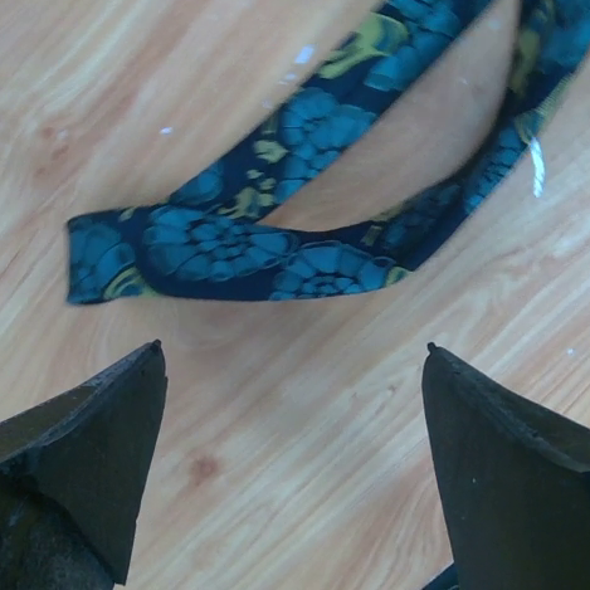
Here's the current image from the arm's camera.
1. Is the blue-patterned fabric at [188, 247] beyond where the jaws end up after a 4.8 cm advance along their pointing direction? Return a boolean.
true
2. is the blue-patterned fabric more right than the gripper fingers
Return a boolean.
false
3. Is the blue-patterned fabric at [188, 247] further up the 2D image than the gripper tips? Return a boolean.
true
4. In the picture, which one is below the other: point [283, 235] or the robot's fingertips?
the robot's fingertips
